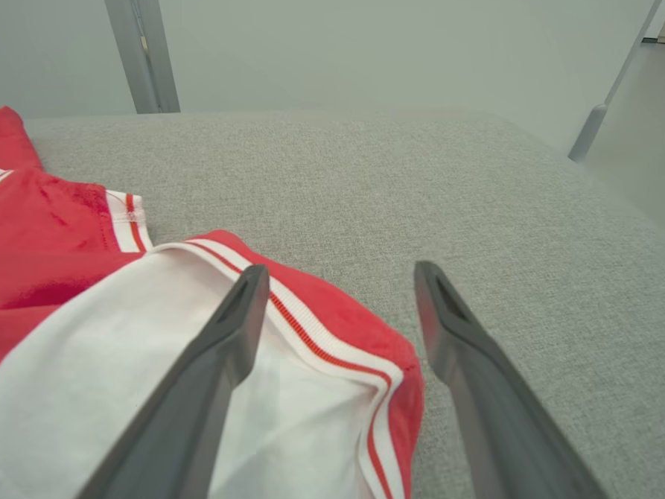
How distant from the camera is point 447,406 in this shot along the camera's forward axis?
15.5 cm

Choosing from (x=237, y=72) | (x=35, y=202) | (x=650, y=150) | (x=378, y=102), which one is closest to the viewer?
(x=35, y=202)

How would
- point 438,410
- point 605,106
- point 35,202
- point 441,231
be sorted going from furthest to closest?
point 605,106
point 441,231
point 35,202
point 438,410

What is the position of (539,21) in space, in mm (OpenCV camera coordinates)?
(402, -443, 696)

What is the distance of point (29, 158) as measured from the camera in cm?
23.7

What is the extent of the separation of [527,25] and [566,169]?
533 mm

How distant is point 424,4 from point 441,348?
72.4cm

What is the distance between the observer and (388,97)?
0.729 metres

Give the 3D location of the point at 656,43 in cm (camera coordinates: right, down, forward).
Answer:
(259.9, -165.2, 282.5)

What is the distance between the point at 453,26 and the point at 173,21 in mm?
490

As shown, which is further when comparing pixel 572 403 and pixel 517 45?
pixel 517 45

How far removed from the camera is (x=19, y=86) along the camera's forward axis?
22.33 inches

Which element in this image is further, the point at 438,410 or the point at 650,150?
the point at 650,150

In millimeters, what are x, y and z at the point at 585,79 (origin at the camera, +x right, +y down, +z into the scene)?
(566, -380, 804)

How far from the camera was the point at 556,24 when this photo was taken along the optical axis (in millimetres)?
708

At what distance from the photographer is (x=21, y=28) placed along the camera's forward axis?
520mm

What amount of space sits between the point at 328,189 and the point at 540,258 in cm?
14.6

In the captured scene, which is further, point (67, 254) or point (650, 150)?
point (650, 150)

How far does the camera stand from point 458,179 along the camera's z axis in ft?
0.963

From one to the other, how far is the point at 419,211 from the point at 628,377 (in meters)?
0.144

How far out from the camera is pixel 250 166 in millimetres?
279

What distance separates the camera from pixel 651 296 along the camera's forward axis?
0.217m

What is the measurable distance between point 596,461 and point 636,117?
80.25 inches
